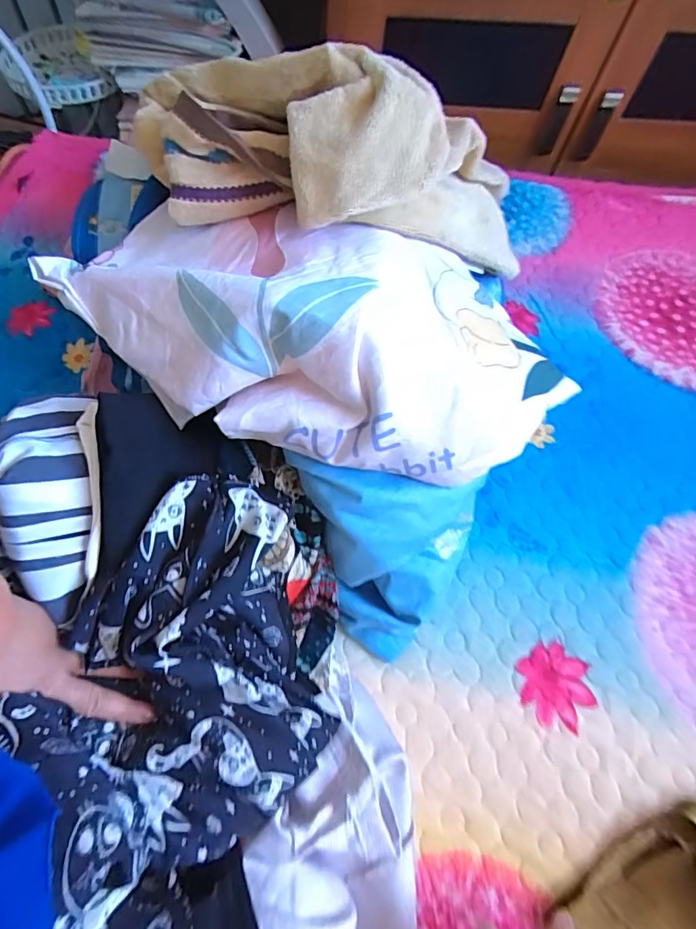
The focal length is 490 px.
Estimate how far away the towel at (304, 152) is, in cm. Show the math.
Edge pixels: (135, 118), (509, 179)
Actual span ≈ 31.7 cm
Span in the image = √((509 − 135)² + (179 − 118)²) = 379 px
Depth = focal length × actual span / span in the image = 490 × 31.7 / 379 = 41.0 cm
